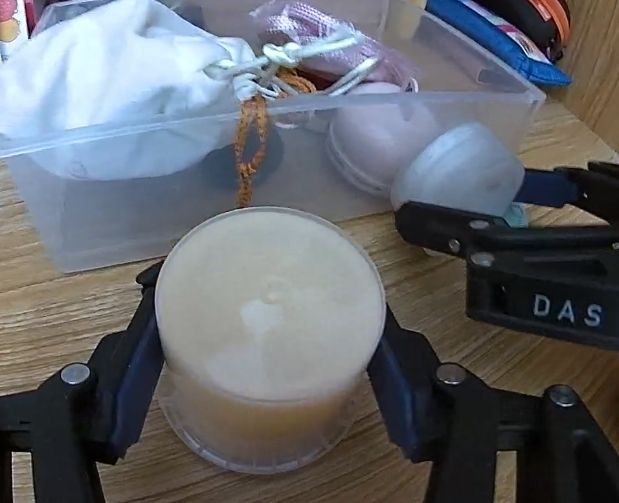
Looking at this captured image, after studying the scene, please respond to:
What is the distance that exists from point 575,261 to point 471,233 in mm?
43

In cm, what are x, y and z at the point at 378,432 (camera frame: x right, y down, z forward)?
(2.7, 6.8, 13.7)

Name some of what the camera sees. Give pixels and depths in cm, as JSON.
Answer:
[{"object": "white drawstring pouch", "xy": [115, 100], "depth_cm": 10.4}]

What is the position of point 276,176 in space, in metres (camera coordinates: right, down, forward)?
(-0.013, -0.029, 0.152)

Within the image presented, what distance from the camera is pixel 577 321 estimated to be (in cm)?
8.9

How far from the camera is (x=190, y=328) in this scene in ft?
0.298

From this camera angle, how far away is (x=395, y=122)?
15.3 cm

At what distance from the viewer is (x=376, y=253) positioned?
0.635ft

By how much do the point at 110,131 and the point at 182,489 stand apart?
118 millimetres

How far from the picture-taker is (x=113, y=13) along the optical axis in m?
0.103

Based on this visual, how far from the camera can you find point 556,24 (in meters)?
0.316

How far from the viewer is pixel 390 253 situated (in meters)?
0.195

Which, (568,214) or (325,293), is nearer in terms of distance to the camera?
(325,293)

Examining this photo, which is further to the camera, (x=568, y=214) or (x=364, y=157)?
(x=568, y=214)

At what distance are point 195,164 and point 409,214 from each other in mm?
90

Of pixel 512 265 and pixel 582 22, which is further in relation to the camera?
pixel 582 22

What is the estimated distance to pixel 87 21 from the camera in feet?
0.332

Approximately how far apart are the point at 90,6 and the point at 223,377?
0.773 feet
